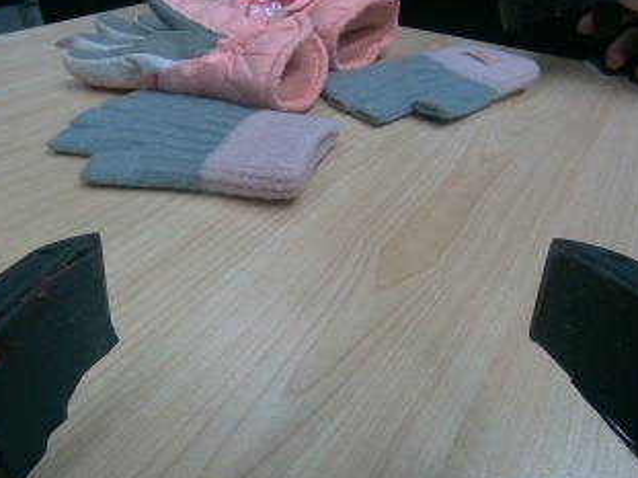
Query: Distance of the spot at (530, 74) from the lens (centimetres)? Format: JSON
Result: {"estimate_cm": 35.0}
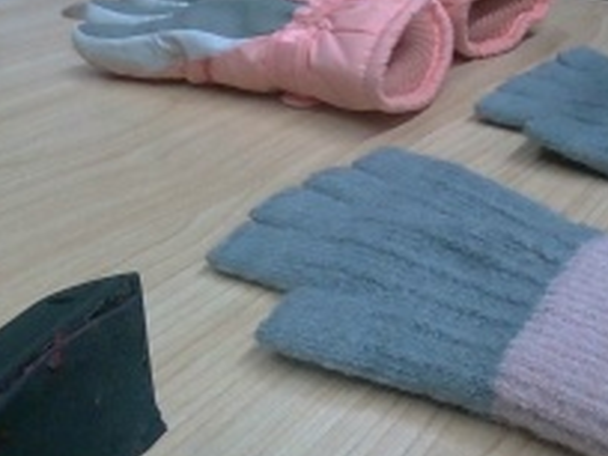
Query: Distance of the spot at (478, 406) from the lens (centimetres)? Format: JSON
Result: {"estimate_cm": 14.9}
